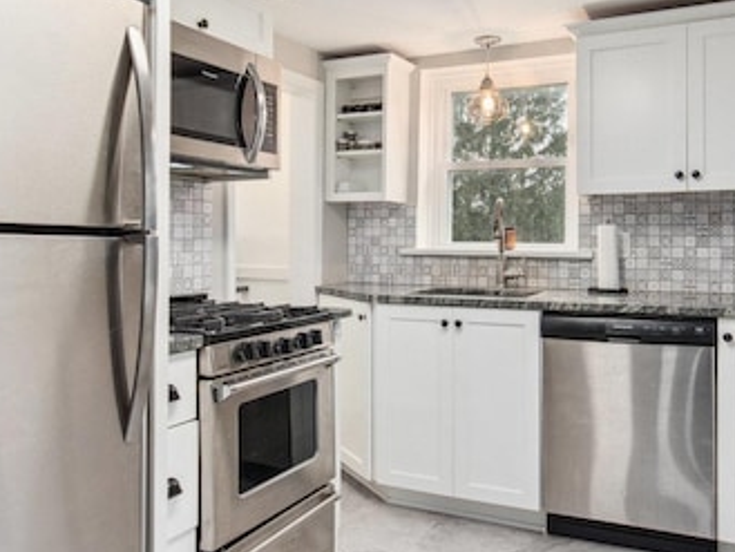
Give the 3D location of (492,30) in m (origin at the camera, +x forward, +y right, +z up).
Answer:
(3.49, 0.63, 1.23)

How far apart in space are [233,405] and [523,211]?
2.22 m

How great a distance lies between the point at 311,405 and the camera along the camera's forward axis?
256 centimetres

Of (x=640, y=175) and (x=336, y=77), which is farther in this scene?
(x=336, y=77)

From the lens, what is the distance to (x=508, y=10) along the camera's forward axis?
3177mm

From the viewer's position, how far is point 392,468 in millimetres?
3375

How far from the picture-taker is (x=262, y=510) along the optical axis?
232cm

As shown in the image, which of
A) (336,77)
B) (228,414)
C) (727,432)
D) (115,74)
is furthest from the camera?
(336,77)

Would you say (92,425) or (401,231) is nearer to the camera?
(92,425)

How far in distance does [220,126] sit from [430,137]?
6.04 ft

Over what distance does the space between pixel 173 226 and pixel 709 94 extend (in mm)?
2302

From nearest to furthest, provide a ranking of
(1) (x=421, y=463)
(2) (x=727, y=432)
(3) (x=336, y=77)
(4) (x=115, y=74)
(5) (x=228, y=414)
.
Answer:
1. (4) (x=115, y=74)
2. (5) (x=228, y=414)
3. (2) (x=727, y=432)
4. (1) (x=421, y=463)
5. (3) (x=336, y=77)

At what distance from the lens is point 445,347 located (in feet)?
10.5

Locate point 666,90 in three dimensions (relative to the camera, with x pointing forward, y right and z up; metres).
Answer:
(3.03, 1.31, 0.81)

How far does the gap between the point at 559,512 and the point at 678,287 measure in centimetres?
120

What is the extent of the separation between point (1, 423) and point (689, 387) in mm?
2324

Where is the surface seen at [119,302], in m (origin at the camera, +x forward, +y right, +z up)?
(1.60, -0.53, -0.05)

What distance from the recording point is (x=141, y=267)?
5.41 ft

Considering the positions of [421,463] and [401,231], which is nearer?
[421,463]

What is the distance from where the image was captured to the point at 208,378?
2091 millimetres

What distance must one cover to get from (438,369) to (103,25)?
213 centimetres

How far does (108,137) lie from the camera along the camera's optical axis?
155 cm

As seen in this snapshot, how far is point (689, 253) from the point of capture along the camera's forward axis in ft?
11.0
